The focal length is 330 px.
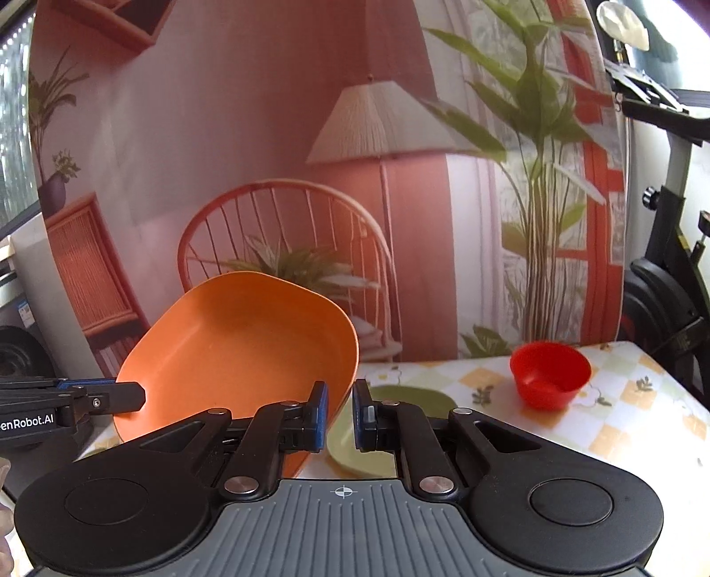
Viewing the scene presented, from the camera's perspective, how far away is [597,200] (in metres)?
0.469

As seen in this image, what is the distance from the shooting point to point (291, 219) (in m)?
0.550

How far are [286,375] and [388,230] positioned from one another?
424 millimetres

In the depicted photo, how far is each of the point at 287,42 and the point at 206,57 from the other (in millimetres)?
144

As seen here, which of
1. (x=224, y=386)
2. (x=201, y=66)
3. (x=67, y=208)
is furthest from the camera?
(x=67, y=208)

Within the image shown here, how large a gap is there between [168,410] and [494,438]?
0.575 feet

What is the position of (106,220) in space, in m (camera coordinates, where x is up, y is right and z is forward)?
(0.183, -0.478, 0.542)

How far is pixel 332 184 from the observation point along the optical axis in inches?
20.40

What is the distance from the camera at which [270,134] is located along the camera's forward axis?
479 mm

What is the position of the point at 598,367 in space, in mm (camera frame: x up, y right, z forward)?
(-91, 405, 397)

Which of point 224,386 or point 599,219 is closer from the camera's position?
point 224,386

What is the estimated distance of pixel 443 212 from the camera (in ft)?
1.737

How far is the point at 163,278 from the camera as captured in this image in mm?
611

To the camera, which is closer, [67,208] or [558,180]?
[558,180]

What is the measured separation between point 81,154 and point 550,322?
1.031m

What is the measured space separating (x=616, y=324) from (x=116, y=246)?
1085mm

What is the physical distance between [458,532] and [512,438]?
0.038 metres

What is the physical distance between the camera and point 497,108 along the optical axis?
438 millimetres

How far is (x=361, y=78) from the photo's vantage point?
16.96 inches

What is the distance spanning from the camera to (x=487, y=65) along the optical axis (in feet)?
1.327

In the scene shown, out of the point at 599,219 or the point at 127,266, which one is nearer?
the point at 599,219

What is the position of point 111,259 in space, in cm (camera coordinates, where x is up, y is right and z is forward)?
(10.8, -49.1, 58.8)

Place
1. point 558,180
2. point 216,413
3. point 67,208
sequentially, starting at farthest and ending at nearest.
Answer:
1. point 67,208
2. point 558,180
3. point 216,413
